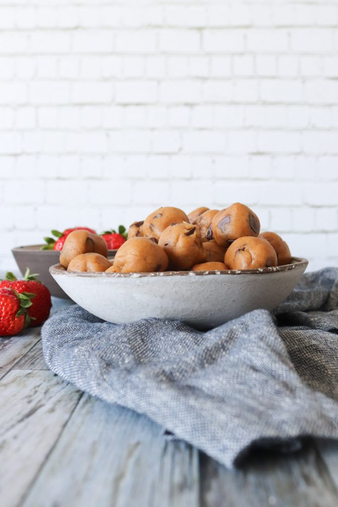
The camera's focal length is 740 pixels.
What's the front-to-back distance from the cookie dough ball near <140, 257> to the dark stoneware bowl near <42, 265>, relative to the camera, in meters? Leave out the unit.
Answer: 0.180
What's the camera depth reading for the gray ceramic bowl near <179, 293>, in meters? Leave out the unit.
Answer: 0.455
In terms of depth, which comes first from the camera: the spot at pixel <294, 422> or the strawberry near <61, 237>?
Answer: spot at pixel <294, 422>
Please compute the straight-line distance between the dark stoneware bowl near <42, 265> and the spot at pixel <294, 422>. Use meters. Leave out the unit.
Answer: 0.339
